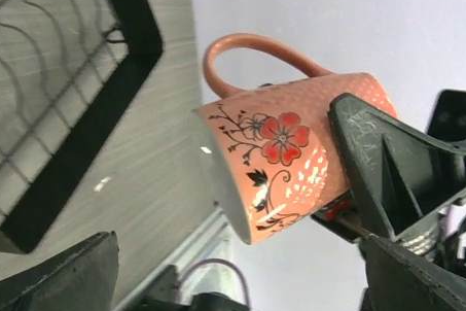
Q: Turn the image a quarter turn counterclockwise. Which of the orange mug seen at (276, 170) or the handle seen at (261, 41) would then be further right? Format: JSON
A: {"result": "the orange mug"}
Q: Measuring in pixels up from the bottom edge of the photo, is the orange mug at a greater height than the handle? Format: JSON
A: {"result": "no"}
